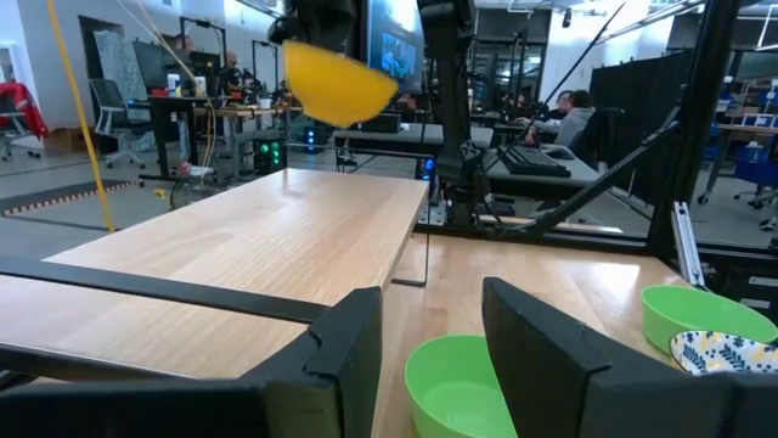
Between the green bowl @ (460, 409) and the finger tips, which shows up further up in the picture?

the finger tips

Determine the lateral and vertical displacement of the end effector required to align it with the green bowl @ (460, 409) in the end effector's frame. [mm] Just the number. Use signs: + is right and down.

(45, 200)

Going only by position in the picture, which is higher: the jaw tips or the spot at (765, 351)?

the jaw tips

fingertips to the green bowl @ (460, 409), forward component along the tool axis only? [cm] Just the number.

15.7

